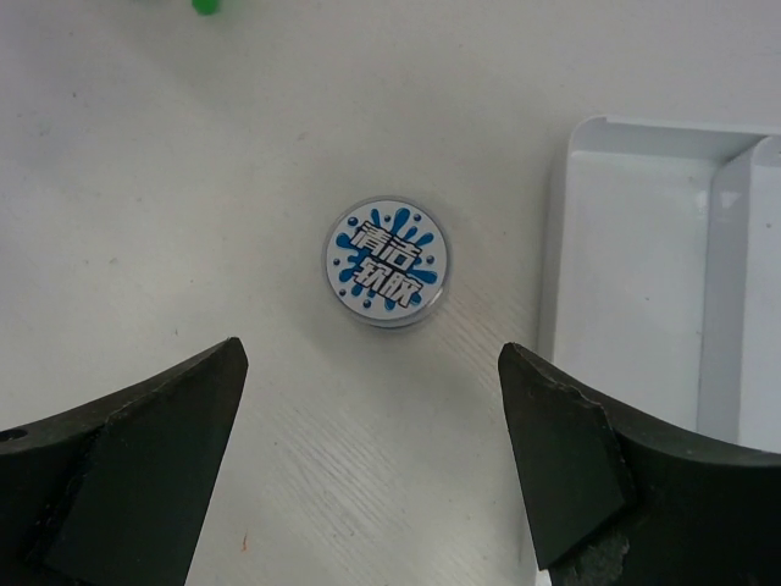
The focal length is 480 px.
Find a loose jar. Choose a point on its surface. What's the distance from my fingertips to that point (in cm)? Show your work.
Where the fingertips would meet: at (370, 353), depth ≈ 14.9 cm
Loose jar: at (386, 261), depth ≈ 23.0 cm
Ahead = object depth - fingertip depth = 23.0 - 14.9 = 8.1 cm
Right of the fingertips ≈ 0.4 cm
Down from the fingertips ≈ -3.5 cm
Total distance = √(ahead² + right² + down²) = √(8.1² + 0.4² + (-3.5)²) = 8.8 cm
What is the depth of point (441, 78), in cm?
31.0
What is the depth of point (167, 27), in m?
0.334
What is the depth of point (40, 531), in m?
0.066
